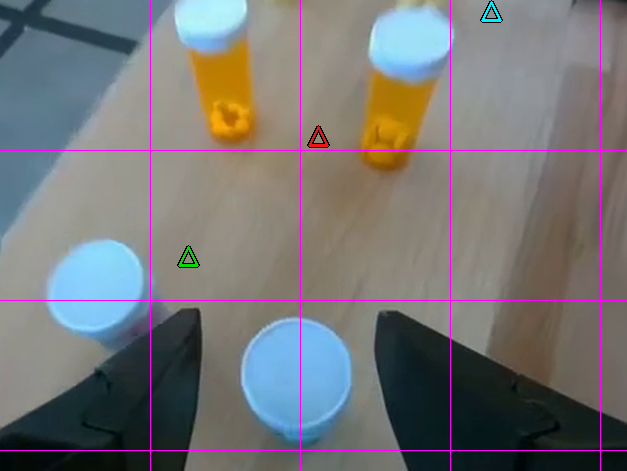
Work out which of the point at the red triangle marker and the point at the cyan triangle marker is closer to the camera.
The point at the red triangle marker
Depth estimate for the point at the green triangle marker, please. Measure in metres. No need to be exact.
0.20 meters
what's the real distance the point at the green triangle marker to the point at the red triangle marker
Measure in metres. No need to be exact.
0.08 meters
